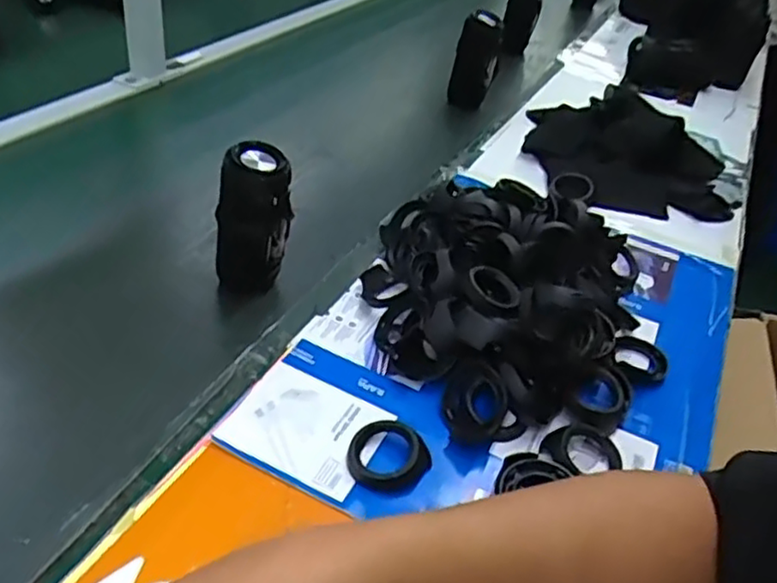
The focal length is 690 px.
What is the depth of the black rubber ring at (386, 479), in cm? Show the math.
Endpoints: (346, 458), (431, 458)
True size: about 6.7 cm
Apparent size = 431 - 346 = 85 px
Distance from the camera = focal length * true size / apparent size = 690 * 6.7 / 85 = 54.4 cm
